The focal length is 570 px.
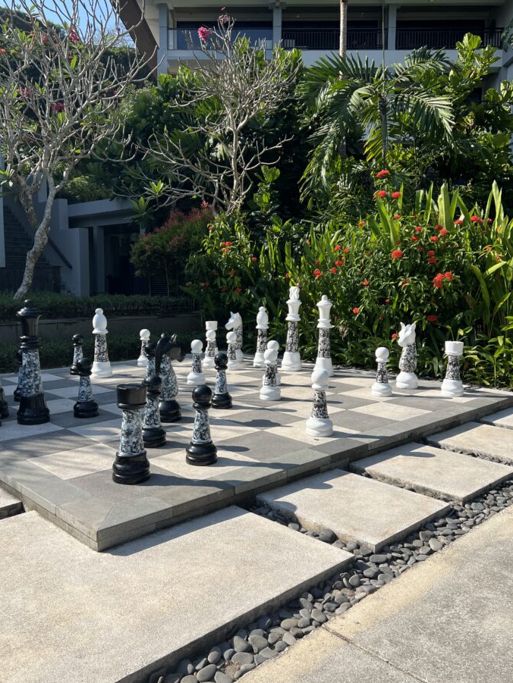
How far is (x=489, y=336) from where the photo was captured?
675cm

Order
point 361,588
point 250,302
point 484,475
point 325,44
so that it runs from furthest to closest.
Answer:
point 325,44
point 250,302
point 484,475
point 361,588

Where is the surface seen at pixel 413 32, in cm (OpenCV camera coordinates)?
(567, -1121, 2059)

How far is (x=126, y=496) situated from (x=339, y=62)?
940 cm

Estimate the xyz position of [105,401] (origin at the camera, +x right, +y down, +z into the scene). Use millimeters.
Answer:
(-1371, 545, 5238)

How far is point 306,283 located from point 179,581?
591 cm

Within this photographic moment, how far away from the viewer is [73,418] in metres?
4.62

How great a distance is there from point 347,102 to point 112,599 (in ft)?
30.3

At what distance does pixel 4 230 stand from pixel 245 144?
7960 millimetres

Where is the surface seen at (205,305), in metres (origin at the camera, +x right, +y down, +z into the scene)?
(-0.82, -0.59, 9.23)

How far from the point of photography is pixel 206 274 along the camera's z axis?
29.8 ft

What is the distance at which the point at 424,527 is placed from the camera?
9.87ft

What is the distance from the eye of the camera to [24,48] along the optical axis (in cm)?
888

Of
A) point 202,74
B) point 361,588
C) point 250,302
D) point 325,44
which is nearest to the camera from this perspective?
point 361,588

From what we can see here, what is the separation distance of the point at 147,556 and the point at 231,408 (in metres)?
2.44

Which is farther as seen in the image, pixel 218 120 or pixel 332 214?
pixel 218 120

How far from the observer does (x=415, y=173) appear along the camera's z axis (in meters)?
9.98

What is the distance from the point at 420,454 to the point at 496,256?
11.6 ft

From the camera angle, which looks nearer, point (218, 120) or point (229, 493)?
point (229, 493)

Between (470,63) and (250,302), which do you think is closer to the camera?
(250,302)

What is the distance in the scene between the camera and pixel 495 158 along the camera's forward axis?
1015 centimetres

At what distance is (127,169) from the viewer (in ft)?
43.0

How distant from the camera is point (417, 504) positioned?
10.5ft
